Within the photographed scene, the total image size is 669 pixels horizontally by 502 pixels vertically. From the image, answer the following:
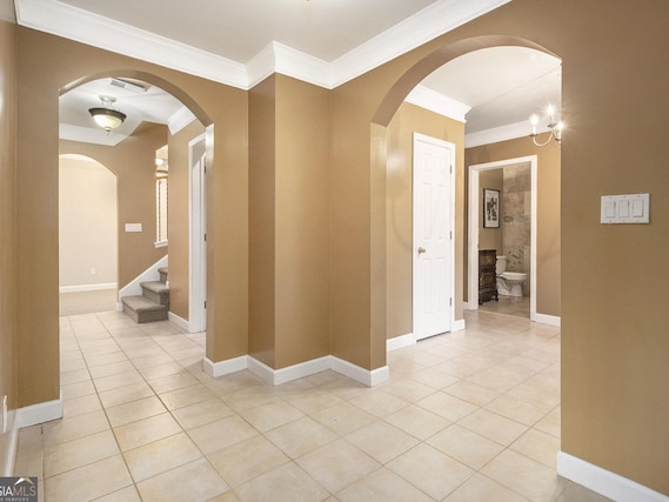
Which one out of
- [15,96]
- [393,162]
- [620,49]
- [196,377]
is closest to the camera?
[620,49]

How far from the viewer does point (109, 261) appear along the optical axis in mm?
7933

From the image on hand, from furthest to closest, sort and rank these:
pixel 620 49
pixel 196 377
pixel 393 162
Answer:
pixel 393 162 → pixel 196 377 → pixel 620 49

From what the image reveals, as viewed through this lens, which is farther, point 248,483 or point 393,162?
point 393,162

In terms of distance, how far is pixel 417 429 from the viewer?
2178 mm

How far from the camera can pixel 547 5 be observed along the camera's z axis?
1770mm

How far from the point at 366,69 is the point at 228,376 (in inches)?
109

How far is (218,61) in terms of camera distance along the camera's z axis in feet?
9.77

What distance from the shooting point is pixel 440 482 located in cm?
171

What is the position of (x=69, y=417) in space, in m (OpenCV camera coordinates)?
(-1.73, 1.09, 2.34)

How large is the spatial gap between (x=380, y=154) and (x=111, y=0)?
2.07 metres

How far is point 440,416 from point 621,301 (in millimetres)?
1300

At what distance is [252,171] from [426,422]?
240 cm

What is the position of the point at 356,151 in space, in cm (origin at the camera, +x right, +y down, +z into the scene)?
(19, -82, 292)

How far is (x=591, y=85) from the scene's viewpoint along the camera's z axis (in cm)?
163

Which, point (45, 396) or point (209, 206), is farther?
point (209, 206)

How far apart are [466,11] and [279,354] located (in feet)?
8.85

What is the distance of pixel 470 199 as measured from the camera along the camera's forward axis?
18.4 ft

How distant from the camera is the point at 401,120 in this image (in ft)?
12.2

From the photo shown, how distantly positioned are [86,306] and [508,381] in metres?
6.34

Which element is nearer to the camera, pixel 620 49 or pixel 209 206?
pixel 620 49

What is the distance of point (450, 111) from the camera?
13.8 feet

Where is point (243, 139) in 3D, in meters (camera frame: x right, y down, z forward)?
(-0.80, -0.99, 3.16)
